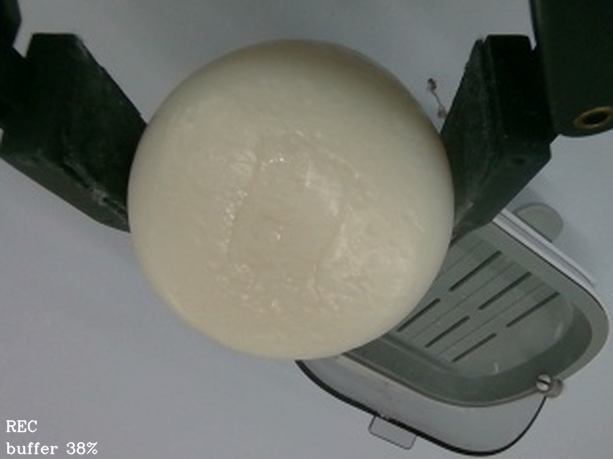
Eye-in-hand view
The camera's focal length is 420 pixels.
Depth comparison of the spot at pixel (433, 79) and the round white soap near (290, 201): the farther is the spot at pixel (433, 79).
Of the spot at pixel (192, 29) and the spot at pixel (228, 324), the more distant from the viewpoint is the spot at pixel (192, 29).
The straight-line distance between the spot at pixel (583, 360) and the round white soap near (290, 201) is 16 cm.
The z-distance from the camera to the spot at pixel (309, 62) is 6 cm.
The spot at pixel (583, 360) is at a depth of 16 cm.
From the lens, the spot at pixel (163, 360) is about 22 cm away.
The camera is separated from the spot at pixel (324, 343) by 7 cm.
